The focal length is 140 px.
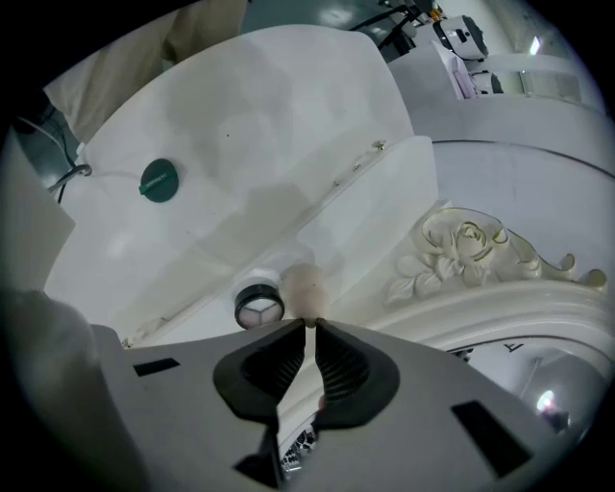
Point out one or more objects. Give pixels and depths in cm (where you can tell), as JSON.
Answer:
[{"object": "beige makeup sponge", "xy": [302, 285]}, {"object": "raised shelf", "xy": [336, 208], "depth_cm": 14.8}, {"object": "small round jar", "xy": [258, 308], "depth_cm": 13.1}, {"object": "green round lid", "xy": [159, 179]}]

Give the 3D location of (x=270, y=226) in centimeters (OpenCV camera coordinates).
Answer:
(-6.2, -3.3, 21.4)

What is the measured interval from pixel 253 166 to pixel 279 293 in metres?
0.17

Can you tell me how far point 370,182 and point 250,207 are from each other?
0.532ft

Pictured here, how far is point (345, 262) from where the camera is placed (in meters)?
0.18

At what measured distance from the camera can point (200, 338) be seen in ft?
0.42

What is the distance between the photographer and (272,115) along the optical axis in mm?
162

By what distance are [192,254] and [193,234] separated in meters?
0.03

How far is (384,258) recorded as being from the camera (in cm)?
20.9

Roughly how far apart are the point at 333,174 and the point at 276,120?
12.4 cm

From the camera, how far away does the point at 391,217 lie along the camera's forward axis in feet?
0.62

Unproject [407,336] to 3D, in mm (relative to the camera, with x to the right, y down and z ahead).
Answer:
(92, 85, 110)

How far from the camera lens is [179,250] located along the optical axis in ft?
0.55

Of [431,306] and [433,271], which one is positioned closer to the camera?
[431,306]

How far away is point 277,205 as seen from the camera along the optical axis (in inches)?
8.21

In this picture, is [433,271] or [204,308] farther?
[433,271]

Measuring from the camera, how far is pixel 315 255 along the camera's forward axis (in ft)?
0.51

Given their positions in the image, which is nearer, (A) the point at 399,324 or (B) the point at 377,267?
(A) the point at 399,324
